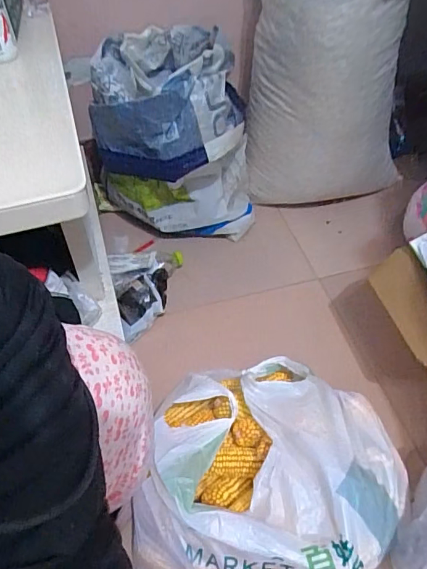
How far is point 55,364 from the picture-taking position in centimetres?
27.0

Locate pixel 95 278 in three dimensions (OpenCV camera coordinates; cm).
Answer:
(-21.7, -0.6, 82.1)

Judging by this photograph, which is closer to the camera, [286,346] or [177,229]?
[286,346]

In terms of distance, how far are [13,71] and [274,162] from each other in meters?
0.55

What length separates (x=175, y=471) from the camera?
1.926ft

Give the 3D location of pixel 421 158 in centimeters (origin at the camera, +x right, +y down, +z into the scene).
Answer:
(53.6, -31.4, 132.7)

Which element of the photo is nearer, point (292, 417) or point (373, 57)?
point (292, 417)

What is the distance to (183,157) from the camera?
0.92 m

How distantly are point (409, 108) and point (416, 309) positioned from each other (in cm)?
83.6

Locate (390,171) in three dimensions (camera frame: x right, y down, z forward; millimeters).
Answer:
(422, -261, 1221)

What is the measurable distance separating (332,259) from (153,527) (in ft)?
2.45

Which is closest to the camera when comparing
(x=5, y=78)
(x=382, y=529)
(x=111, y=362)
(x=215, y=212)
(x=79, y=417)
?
(x=79, y=417)

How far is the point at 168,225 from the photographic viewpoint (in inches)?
42.95

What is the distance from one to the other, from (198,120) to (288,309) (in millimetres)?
422

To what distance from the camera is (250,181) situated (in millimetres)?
1133

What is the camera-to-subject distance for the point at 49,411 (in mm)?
256

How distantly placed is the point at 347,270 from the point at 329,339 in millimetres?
199

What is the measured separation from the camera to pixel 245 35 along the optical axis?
43.75 inches

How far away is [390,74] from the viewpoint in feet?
3.32

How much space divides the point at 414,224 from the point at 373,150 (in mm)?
203

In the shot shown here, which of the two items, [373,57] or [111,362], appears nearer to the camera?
[111,362]

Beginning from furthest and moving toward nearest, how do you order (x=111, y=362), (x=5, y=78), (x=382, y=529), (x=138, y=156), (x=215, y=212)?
(x=215, y=212)
(x=138, y=156)
(x=5, y=78)
(x=382, y=529)
(x=111, y=362)

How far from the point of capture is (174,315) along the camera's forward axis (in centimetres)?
99.2
